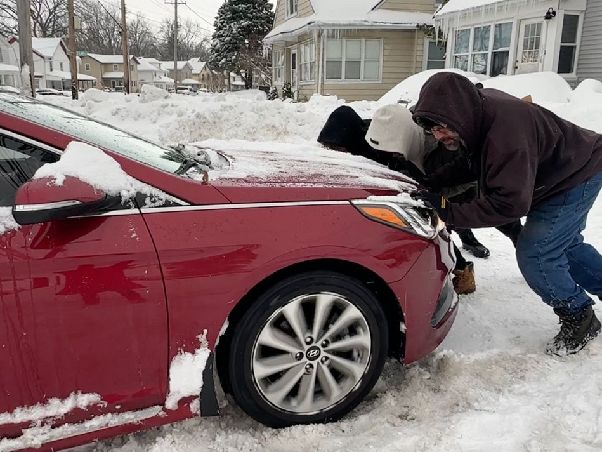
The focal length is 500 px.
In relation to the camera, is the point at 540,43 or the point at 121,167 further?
the point at 540,43

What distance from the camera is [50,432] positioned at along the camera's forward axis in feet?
6.22

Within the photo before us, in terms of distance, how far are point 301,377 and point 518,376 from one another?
1.28 m

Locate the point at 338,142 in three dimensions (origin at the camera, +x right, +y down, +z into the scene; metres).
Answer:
(0.28, -0.63, 3.74)

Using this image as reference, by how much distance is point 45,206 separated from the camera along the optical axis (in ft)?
5.56

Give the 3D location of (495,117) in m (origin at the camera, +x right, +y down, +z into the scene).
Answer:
(0.99, -0.55, 2.53)

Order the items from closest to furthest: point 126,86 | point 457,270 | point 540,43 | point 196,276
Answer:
point 196,276, point 457,270, point 540,43, point 126,86

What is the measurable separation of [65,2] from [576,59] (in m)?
61.4

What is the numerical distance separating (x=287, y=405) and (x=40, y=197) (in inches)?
52.8

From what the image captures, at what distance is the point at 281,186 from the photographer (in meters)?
2.19

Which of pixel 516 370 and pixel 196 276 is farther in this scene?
pixel 516 370

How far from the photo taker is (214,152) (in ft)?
9.84

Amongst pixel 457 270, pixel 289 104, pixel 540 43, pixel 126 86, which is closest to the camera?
pixel 457 270

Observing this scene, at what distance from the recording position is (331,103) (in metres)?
13.3

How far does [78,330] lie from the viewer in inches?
73.0

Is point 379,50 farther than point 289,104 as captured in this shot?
Yes

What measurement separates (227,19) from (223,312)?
1523 inches

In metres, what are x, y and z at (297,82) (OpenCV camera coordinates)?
(-0.18, -6.97, 24.09)

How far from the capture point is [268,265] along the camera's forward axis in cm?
205

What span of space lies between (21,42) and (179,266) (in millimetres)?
12933

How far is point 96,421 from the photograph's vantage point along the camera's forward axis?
1.95 m

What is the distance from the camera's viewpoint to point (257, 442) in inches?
86.8

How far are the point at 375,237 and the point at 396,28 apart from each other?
19855mm
